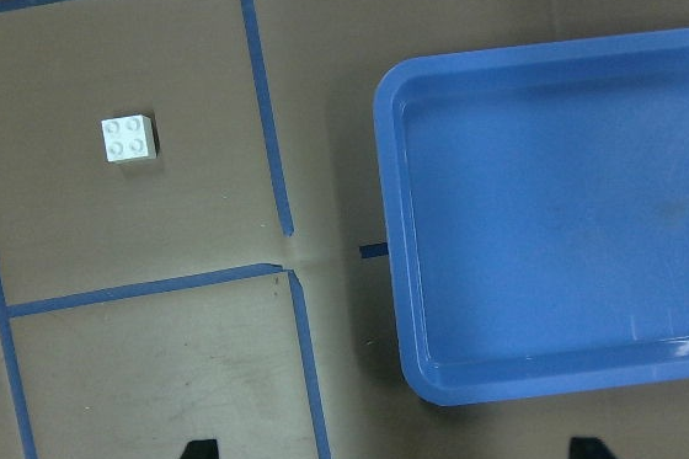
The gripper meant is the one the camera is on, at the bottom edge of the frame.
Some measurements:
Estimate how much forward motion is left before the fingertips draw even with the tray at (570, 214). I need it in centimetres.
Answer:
30.8 centimetres.
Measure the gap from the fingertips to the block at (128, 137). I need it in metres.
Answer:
0.361 metres.
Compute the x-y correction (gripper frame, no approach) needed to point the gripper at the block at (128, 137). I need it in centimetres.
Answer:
Left 18.7 centimetres / up 10.4 centimetres.
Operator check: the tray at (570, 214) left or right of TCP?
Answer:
Right.
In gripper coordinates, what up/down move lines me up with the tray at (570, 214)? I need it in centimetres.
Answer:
Up 4.3 centimetres.
